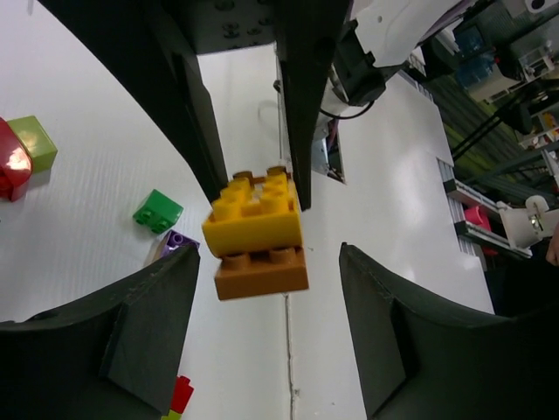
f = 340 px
A vertical line sweeps across the photo from right to left. Which does it reach last, the green block located at (x=28, y=129) or the orange-brown studded plastic brick located at (x=276, y=270)?
(1) the green block (2) the orange-brown studded plastic brick
-> (1) the green block
If the items were listed from top to bottom as they appear in the image, would the green block located at (x=28, y=129) come before the orange-brown studded plastic brick located at (x=276, y=270)?
(1) no (2) yes
-> (2) yes
If a cover slid in from the right edge of the image, would the orange-brown studded plastic brick located at (x=276, y=270) be hidden before or after the green block located at (x=28, y=129)?
(1) before (2) after
-> (1) before
